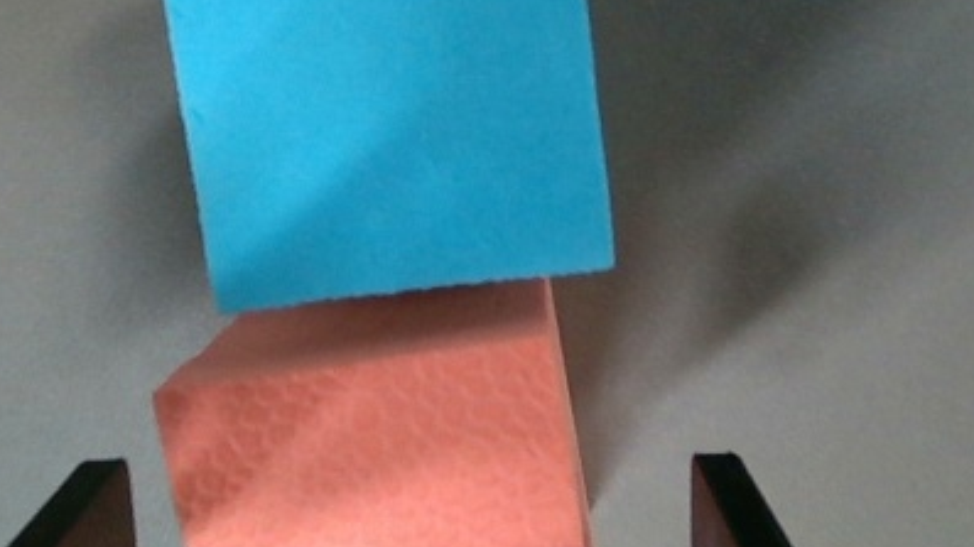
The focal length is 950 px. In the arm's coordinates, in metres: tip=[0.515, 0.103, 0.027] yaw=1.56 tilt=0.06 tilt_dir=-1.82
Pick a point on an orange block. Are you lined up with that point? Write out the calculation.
Orange block: pixel (386, 508)
Going straight down, the gripper lands at: (414, 479)
Offset right in the picture ~ 0.000 m
Offset up in the picture ~ 0.009 m, after correcting for the viewing angle (in raw pixels, the point is below the landing spot)
Picture right, in the arm's axes = (cos(yaw), sin(yaw)) = (cos(1.56), sin(1.56)) = (0.011, 1.000)
Picture up, in the arm's axes = (-sin(yaw), cos(yaw)) = (-1.000, 0.011)
Move = offset right * picture right + offset up * picture up = 0.000 * (0.011, 1.000) + 0.009 * (-1.000, 0.011) = (-0.009, 0.000) m
Goal = tip + move = (0.515, 0.103) + (-0.009, 0.000) = (0.506, 0.103) m
Length of the move = sqrt((-0.009)**2 + 0.000**2) = 0.009 m
Lined up (within 0.02 m)? 0.009 < 0.02, so yes
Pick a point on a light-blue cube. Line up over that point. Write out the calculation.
Light-blue cube: pixel (386, 94)
Going straight down, the gripper lands at: (414, 479)
Offset right in the picture ~ 0.001 m
Offset up in the picture ~ 0.069 m
Picture right, in the arm's axes = (cos(yaw), sin(yaw)) = (cos(1.56), sin(1.56)) = (0.011, 1.000)
Picture up, in the arm's axes = (-sin(yaw), cos(yaw)) = (-1.000, 0.011)
Move = offset right * picture right + offset up * picture up = 0.001 * (0.011, 1.000) + 0.069 * (-1.000, 0.011) = (-0.069, 0.002) m
Goal = tip + move = (0.515, 0.103) + (-0.069, 0.002) = (0.446, 0.105) m
Length of the move = sqrt((-0.069)**2 + 0.002**2) = 0.069 m
Already lined up (within 0.02 m)? 0.069 >= 0.02, so no
